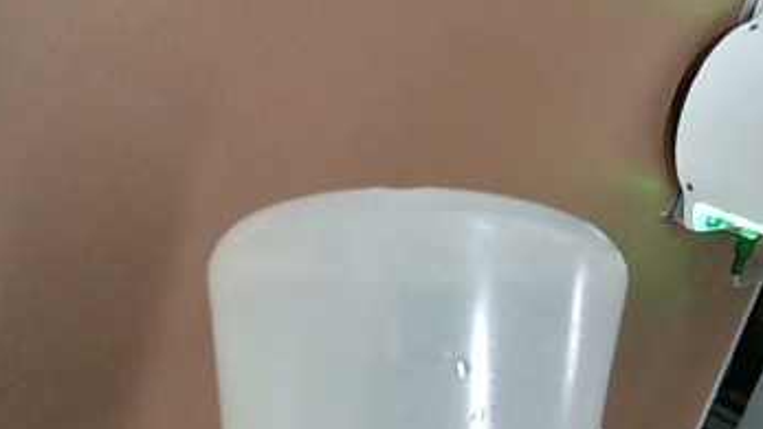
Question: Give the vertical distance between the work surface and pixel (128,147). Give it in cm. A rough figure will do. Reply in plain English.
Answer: Measured up from the work surface, pixel (128,147) is at 0 cm.

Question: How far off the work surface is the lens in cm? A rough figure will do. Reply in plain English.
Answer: The lens's height over the work surface is 38 cm.

